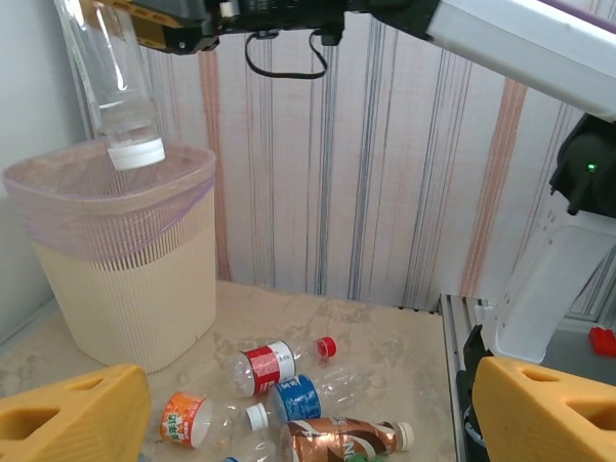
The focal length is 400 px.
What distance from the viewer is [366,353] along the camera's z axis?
0.663 m

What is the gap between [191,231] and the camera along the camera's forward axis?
0.575m

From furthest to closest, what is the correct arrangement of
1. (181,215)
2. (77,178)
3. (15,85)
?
(15,85)
(77,178)
(181,215)

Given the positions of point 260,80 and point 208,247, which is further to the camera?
point 260,80

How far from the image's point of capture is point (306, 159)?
0.760m

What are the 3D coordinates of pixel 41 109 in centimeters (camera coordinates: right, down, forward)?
(-51.4, -23.5, 75.9)

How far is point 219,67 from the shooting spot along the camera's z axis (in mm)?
721

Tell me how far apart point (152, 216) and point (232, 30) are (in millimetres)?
268

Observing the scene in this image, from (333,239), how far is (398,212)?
0.141 m

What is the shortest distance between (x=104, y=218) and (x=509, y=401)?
18.82 inches

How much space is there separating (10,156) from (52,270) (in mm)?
308

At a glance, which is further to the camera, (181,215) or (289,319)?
(289,319)

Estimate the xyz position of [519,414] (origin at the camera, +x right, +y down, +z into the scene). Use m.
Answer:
(0.040, 0.035, 0.075)

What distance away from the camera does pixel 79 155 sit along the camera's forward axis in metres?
0.635

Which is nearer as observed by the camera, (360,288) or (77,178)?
(77,178)

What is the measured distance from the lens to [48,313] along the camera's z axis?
758mm

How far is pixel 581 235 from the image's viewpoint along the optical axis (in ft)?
1.229

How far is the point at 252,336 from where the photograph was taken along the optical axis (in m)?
0.692

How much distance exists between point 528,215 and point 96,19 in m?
0.703

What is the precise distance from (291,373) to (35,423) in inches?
20.73

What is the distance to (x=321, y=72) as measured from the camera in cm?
68.3

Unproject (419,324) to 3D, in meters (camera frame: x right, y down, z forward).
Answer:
(0.205, 0.171, 0.733)

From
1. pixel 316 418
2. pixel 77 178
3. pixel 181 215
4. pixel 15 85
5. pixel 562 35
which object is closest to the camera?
pixel 562 35
